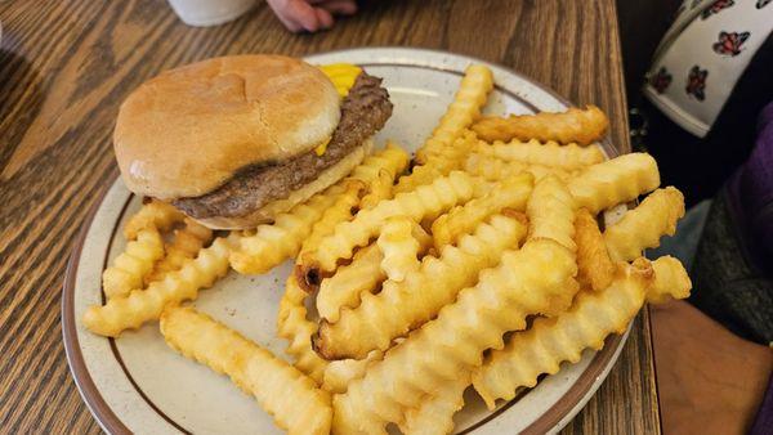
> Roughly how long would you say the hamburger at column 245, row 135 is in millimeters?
Around 111mm
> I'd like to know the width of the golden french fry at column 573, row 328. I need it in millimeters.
Around 16mm
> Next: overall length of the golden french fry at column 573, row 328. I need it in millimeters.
Around 75mm
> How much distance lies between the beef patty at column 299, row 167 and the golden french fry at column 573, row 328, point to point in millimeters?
Around 132mm
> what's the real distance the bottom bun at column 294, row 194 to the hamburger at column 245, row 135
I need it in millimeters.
Around 33mm
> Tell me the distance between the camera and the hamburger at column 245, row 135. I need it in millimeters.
Around 324mm
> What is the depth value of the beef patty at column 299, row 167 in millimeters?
Around 336mm
